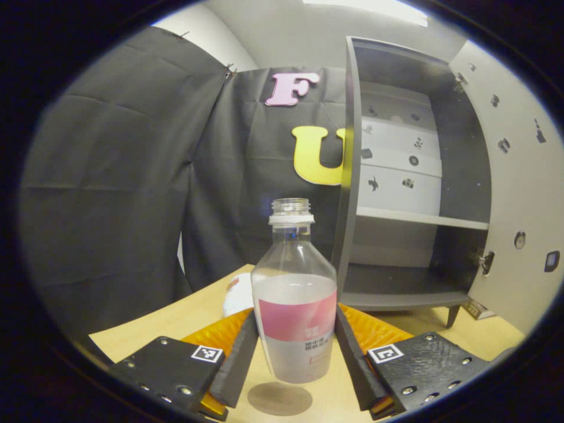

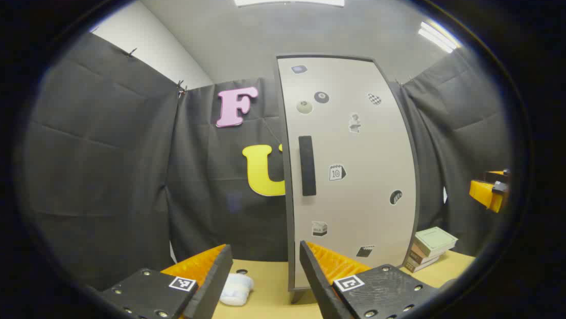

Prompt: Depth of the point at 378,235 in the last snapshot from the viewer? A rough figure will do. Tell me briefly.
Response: Depth: 33cm.

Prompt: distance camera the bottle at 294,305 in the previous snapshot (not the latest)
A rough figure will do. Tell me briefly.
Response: That's 10cm.

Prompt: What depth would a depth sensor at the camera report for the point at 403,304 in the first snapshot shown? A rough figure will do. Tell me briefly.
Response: Maybe 28cm.

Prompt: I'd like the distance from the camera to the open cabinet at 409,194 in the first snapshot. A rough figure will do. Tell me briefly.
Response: That's 54cm.

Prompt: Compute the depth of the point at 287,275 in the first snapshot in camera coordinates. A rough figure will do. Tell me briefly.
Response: Around 11cm.

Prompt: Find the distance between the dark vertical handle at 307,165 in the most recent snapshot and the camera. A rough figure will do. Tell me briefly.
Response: Depth: 39cm.

